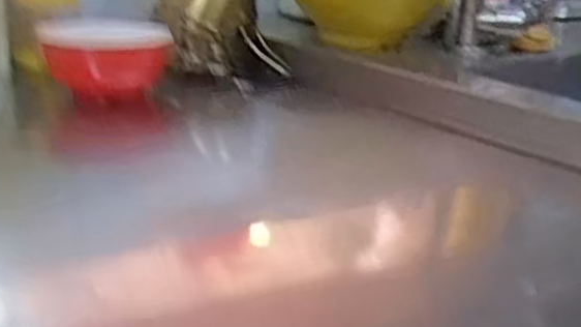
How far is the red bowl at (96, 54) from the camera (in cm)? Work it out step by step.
Edges: (38, 44), (173, 44)
Actual span ≈ 11.7 cm
Span in pixels = 173 − 38 = 135 px
Focal length ≈ 800 px
Depth = focal length × actual span ÷ span in pixels = 800 × 11.7 ÷ 135 = 69.3 cm
